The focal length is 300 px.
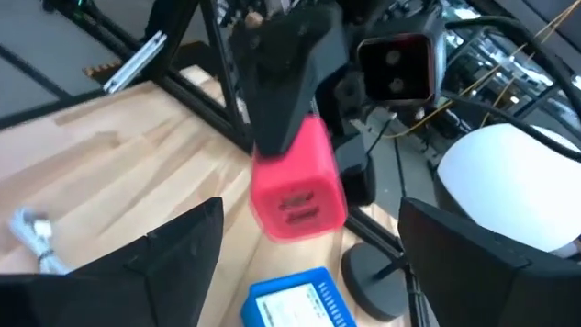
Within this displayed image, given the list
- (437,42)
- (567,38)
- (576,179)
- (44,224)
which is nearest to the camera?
(437,42)

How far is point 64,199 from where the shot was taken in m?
0.37

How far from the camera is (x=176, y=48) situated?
608mm

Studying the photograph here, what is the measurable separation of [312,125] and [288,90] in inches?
0.72

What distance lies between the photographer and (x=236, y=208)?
0.54 meters

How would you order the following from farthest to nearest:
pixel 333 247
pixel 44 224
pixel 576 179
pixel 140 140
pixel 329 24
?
pixel 333 247 → pixel 140 140 → pixel 576 179 → pixel 44 224 → pixel 329 24

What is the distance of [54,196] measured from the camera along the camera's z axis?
365 millimetres

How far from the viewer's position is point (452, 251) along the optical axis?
7.9cm

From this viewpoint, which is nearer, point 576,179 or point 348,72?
point 348,72

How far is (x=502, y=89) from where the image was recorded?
3.65 m

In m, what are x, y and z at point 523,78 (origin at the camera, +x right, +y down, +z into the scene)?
(2.813, -1.024, 3.576)

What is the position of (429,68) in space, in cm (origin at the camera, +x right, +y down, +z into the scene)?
(8.2, -5.7, 17.7)

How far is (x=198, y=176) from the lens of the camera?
0.53 m

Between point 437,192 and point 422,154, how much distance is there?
490.6cm

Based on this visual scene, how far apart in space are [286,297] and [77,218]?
0.949 ft

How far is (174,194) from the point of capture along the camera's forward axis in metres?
0.48

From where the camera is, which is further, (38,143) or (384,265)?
(384,265)

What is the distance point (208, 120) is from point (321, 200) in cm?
59.2

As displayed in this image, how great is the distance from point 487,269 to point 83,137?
525 millimetres

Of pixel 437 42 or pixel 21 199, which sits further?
pixel 21 199

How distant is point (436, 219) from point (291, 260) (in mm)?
465

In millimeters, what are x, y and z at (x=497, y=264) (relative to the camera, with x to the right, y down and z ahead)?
(45, 22, 65)

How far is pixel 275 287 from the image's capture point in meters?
0.41
